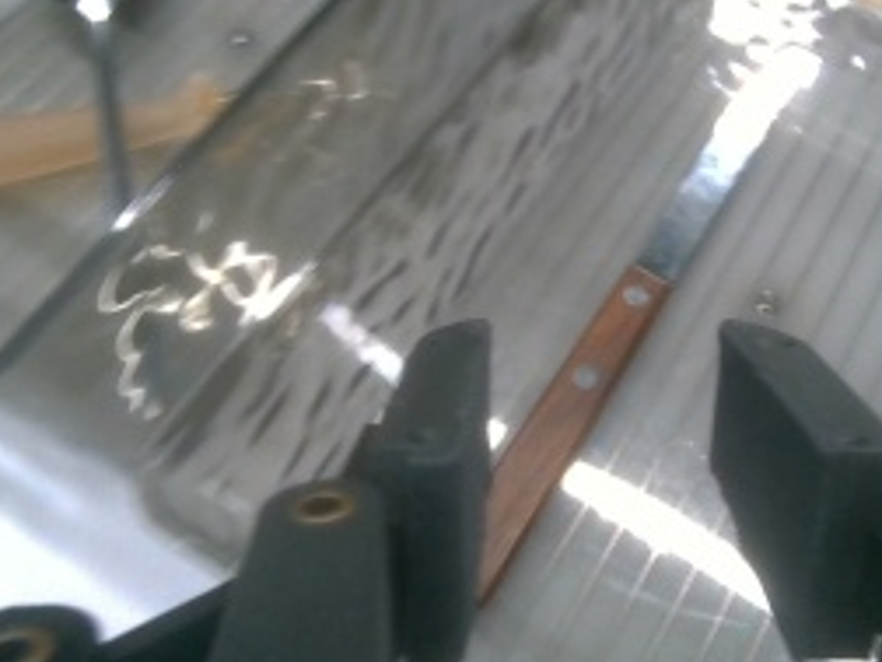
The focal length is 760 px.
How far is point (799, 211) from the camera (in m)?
0.23
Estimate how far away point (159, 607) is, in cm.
18.0
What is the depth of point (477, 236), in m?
0.20
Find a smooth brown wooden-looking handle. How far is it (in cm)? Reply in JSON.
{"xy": [547, 443], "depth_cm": 19.3}
